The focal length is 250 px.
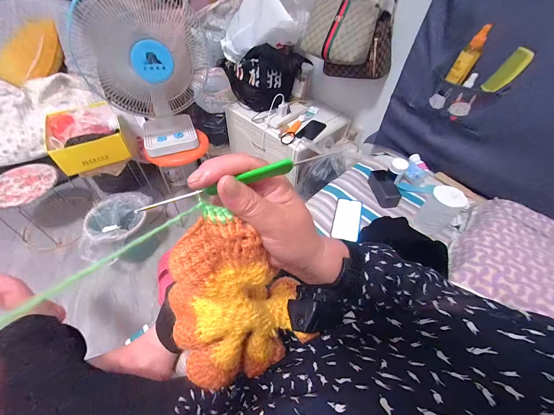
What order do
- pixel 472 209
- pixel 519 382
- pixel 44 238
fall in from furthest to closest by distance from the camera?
pixel 44 238
pixel 472 209
pixel 519 382

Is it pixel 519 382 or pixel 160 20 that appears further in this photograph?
pixel 160 20

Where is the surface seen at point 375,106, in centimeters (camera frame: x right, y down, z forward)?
(49.1, -50.7, 123.5)

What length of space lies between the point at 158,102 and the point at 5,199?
32.61 inches

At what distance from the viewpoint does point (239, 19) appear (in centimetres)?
121.8

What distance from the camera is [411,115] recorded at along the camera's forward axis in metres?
0.881

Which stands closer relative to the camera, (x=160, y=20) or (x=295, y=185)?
(x=295, y=185)

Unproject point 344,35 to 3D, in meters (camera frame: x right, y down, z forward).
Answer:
(0.255, -0.653, 0.936)

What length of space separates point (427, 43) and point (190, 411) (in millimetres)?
1120

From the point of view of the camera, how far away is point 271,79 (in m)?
1.189

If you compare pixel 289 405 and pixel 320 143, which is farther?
pixel 320 143

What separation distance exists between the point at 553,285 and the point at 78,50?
2271 mm

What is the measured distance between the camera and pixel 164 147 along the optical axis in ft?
3.564

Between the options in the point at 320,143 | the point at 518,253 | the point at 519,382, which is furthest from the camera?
the point at 320,143

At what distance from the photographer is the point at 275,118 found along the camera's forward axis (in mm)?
1172

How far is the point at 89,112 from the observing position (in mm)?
1139

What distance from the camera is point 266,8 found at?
3.394 ft

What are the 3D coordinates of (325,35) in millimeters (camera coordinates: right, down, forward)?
(190, -674, 967)

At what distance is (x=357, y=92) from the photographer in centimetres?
127.4

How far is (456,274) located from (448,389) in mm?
480

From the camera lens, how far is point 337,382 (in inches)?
7.98

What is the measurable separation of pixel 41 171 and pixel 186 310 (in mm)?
1506

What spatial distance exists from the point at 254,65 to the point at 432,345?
4.041 feet
